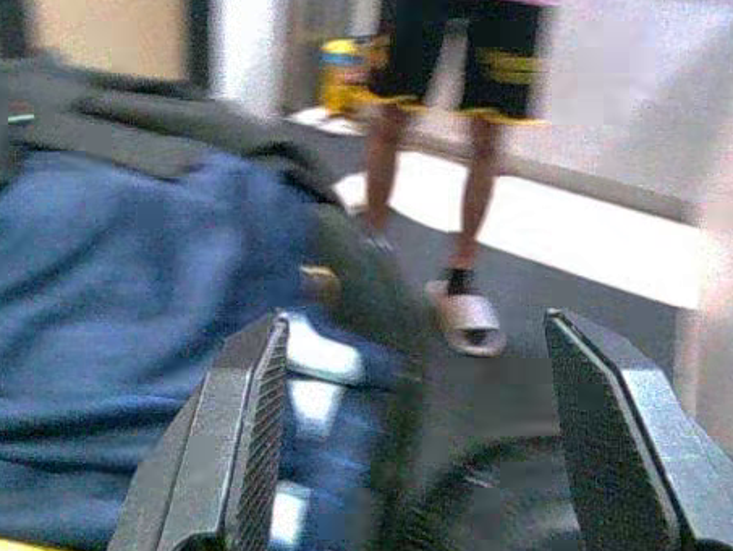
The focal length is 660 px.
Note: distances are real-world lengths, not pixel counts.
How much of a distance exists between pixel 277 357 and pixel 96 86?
31.5 cm

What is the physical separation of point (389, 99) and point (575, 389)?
3.712 ft

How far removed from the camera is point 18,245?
22.2 cm

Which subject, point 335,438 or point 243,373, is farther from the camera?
point 335,438

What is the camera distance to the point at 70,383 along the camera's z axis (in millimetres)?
204

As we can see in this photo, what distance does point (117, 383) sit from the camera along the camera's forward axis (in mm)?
212

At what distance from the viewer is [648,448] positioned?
0.078 metres

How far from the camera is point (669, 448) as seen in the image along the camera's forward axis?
7.7 cm

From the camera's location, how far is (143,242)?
0.252 m

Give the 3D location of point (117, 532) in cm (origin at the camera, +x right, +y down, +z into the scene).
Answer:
(-2.7, 2.7, 7.1)

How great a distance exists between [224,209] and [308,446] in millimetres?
106

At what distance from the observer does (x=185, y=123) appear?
0.358 meters

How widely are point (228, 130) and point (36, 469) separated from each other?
8.87 inches

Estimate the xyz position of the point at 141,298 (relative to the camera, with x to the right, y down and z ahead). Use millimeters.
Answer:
(-82, 9, 239)

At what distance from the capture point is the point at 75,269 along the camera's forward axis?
23.0 cm

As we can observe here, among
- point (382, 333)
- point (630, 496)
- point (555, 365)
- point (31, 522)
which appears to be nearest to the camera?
point (630, 496)

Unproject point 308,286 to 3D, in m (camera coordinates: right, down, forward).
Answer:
(-0.028, 0.005, 0.318)

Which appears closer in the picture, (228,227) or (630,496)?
(630,496)

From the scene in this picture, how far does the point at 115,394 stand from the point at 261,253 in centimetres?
10.5

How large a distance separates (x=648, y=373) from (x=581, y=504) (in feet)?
0.081

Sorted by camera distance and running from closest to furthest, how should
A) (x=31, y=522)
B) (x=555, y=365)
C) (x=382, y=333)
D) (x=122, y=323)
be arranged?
(x=555, y=365)
(x=31, y=522)
(x=122, y=323)
(x=382, y=333)

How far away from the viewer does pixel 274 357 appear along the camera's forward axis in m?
0.097

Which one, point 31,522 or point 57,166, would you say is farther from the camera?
point 57,166
